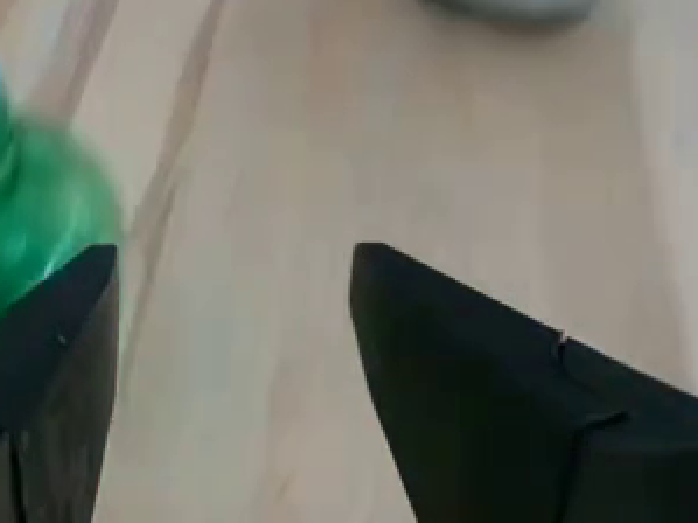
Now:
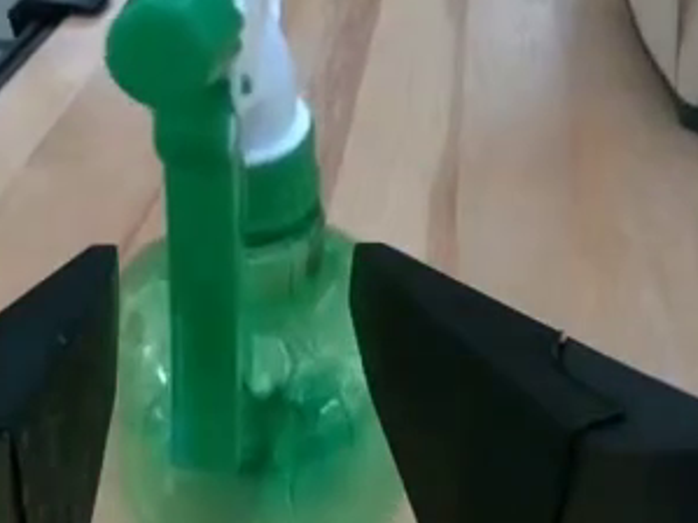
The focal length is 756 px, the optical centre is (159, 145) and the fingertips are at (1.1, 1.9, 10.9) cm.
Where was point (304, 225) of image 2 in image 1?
[3, 150]
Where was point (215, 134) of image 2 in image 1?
out of view
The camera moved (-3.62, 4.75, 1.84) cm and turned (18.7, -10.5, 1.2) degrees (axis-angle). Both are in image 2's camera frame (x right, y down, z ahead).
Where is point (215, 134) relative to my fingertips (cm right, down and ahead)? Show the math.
Match in image 1: out of view, so can't triangulate
Estimated depth ≈ 10.3 cm
Right of the camera = (x - centre x) · depth / focal length = (215 - 159) · 10.3 / 756 = 0.8 cm
Down from the camera = (y - centre y) · depth / focal length = (134 - 145) · 10.3 / 756 = -0.1 cm
Offset = (right, down, depth) - fingertips = (0.8, -0.1, 10.3) - (1.1, 1.9, 10.9) = (-0.3, -2.0, -0.6) cm
Between the fingers? no
